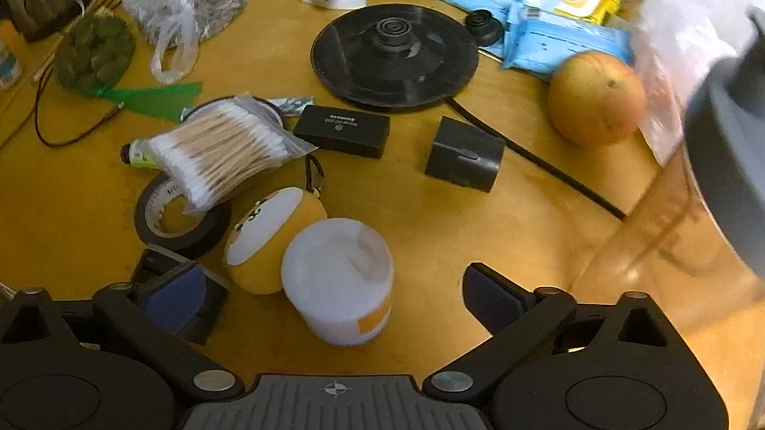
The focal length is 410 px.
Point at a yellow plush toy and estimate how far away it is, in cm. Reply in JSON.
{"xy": [268, 239], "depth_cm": 21.2}
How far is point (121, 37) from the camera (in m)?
0.415
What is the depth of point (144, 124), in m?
0.352
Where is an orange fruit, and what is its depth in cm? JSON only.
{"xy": [597, 99], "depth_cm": 23.6}
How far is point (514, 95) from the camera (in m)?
0.315
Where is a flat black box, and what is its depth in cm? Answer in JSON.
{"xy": [341, 130], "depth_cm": 29.9}
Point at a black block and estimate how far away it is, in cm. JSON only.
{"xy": [465, 154], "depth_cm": 24.9}
